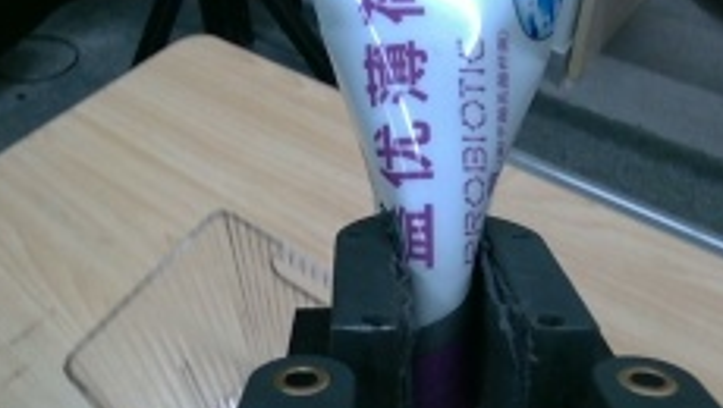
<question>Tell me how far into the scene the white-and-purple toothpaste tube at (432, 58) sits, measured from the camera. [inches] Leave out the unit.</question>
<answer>3.2</answer>
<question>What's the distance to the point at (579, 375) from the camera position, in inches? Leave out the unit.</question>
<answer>3.0</answer>
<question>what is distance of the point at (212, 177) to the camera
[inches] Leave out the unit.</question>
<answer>18.7</answer>
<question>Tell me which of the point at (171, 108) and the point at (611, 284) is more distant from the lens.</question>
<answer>point at (171, 108)</answer>
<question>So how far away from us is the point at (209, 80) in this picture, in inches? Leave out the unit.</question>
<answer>21.9</answer>
